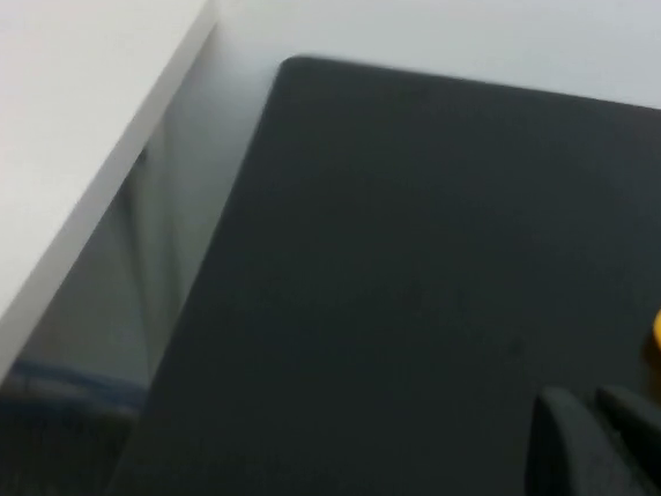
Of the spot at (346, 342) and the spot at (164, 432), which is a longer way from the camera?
the spot at (346, 342)
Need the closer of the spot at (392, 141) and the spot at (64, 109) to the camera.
the spot at (64, 109)
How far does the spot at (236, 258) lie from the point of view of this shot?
approximately 46.3cm
